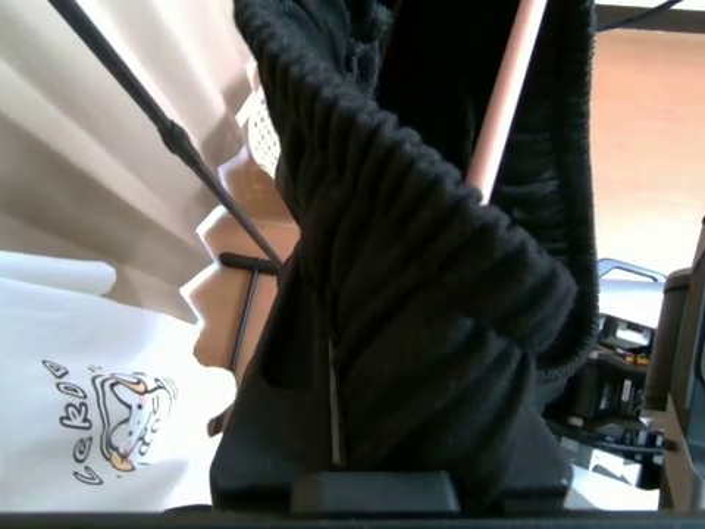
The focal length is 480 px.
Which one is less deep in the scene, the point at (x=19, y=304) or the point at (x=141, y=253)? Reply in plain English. The closer one is the point at (x=19, y=304).
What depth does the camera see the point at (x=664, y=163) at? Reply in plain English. Depth: 54.1 inches.
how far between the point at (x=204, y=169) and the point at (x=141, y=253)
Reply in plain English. 19.9 inches or so.
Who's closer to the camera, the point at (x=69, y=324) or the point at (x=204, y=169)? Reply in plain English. the point at (x=69, y=324)
